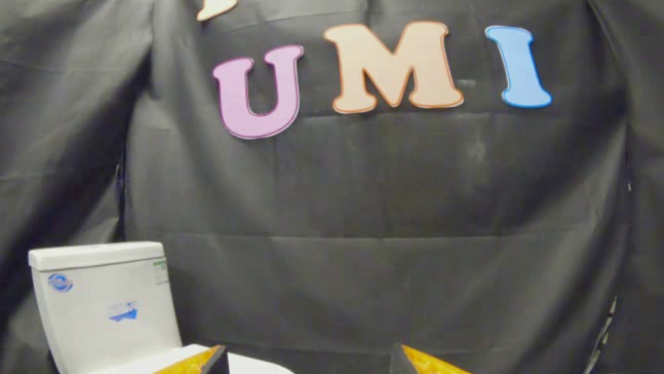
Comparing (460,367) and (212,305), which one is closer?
(460,367)

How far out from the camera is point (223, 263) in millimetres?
893

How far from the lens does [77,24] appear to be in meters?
0.755

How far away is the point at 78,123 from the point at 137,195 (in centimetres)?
33.2

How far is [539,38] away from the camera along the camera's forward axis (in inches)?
30.30

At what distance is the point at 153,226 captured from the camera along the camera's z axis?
0.932 m

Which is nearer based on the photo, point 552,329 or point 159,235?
point 552,329

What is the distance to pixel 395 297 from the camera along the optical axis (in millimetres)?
796

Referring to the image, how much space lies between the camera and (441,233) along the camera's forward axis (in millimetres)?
796

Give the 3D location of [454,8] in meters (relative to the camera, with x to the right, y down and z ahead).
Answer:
(0.361, -0.617, 0.820)

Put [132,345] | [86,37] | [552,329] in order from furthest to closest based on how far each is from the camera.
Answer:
[86,37] > [552,329] > [132,345]

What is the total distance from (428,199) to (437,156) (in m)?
0.125

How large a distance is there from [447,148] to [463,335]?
1.820 feet

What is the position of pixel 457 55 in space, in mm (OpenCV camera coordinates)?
(340, -417, 812)

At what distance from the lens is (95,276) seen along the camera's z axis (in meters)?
0.555

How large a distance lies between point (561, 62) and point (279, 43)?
2.743ft

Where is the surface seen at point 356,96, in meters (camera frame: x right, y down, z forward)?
(0.064, -0.272, 0.845)

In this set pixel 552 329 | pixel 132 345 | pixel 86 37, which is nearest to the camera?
pixel 132 345

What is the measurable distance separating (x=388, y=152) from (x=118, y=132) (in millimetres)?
852

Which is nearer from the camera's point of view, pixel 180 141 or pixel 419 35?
pixel 419 35

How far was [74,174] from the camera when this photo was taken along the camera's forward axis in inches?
30.28

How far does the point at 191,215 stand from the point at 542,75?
1119 millimetres

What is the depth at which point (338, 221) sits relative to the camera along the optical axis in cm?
84.8
